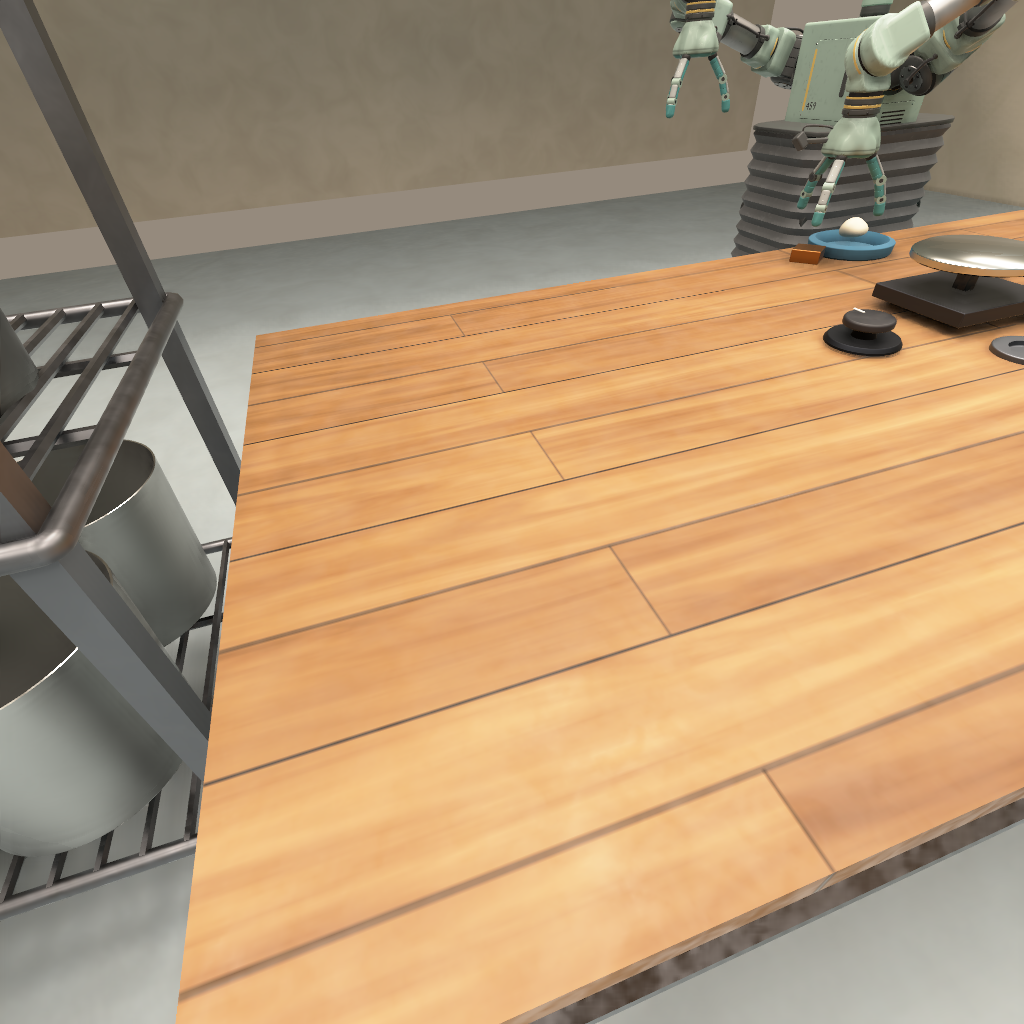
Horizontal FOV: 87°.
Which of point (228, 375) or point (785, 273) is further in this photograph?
point (228, 375)

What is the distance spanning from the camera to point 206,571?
1092 millimetres

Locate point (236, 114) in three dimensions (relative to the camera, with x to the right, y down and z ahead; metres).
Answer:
(-2.931, -4.229, 5.764)

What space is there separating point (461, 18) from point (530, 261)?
3995 millimetres

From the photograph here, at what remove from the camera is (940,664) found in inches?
15.42

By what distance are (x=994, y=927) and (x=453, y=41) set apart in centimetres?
787.8

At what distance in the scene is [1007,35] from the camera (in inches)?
168.53

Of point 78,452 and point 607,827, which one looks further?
point 78,452

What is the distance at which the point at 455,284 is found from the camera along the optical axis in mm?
3702

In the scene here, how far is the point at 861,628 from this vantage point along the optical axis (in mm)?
419

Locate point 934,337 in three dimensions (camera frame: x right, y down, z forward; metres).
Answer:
(0.631, -0.261, 0.810)

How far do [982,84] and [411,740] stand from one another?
22.455ft

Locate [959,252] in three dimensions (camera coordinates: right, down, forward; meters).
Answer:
(0.668, -0.388, 0.809)

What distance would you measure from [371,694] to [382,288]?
3802mm

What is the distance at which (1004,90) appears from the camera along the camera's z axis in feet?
14.374

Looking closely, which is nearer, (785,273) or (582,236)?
(785,273)

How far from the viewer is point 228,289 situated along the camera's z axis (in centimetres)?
390.0

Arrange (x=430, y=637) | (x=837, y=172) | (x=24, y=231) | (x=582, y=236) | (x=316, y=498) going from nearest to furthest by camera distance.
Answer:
(x=430, y=637)
(x=316, y=498)
(x=837, y=172)
(x=582, y=236)
(x=24, y=231)

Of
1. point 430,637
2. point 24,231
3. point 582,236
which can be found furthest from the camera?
point 24,231

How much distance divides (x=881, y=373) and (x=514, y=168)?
24.455 ft

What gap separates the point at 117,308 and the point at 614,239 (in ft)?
13.680

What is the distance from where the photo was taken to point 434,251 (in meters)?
4.391

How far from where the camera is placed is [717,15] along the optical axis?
1.348 m
